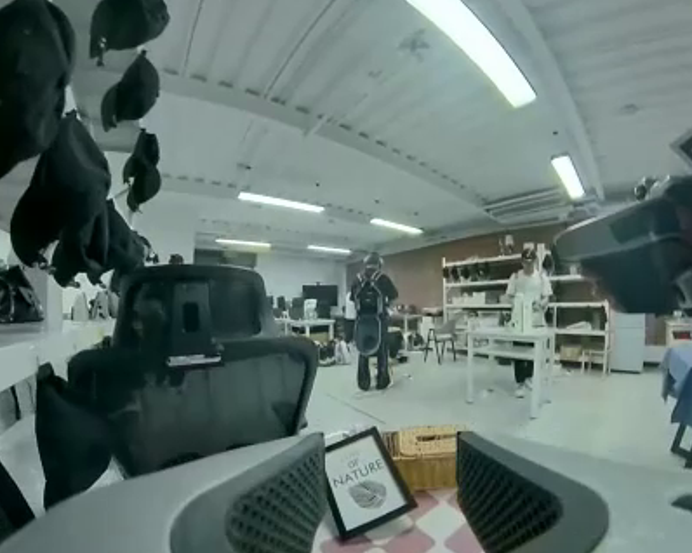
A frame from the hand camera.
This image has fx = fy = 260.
The camera sees the point at (555, 159) at a depth of 204 centimetres.
In camera coordinates, the point at (550, 113) has a depth of 186 centimetres.
Between the point at (312, 254) and the point at (181, 435), the lens is nearest to the point at (181, 435).
Weighing the point at (164, 313) against the point at (593, 134) for camera distance, the nearer is the point at (164, 313).
